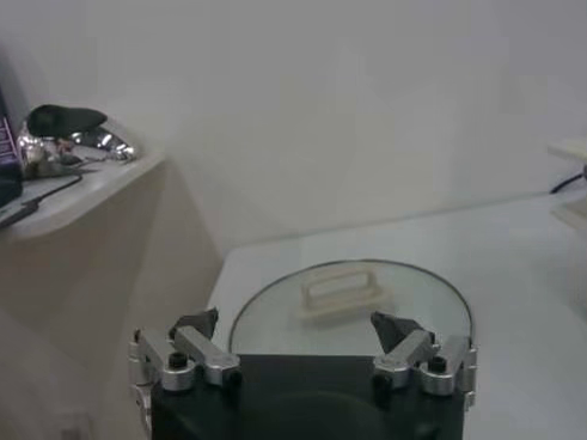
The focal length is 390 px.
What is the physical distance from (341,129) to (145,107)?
334 mm

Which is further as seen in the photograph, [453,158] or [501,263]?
[453,158]

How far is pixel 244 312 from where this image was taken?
0.523 metres

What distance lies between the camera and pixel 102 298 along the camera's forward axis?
0.799 metres

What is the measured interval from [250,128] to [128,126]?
0.214 meters

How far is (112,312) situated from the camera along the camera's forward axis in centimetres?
81.0

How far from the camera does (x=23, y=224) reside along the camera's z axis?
376mm

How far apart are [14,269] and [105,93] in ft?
1.389

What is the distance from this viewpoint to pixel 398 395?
141mm

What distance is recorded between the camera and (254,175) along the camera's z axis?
0.696m

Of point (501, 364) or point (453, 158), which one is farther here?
point (453, 158)

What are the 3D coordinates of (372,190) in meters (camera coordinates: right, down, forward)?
(0.138, -0.051, 0.697)

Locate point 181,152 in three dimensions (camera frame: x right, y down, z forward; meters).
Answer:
(-0.198, -0.118, 0.685)

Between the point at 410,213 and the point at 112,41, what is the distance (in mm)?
579

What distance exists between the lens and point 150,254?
759 millimetres

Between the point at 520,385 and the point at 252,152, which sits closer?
the point at 520,385

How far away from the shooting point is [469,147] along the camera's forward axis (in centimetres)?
66.5

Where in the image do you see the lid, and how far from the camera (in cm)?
(399,293), 50.3 cm
